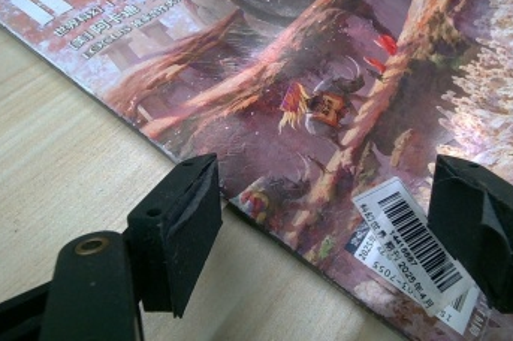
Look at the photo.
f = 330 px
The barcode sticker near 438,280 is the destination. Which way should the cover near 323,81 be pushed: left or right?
right
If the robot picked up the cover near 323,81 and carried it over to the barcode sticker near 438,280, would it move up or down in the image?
down
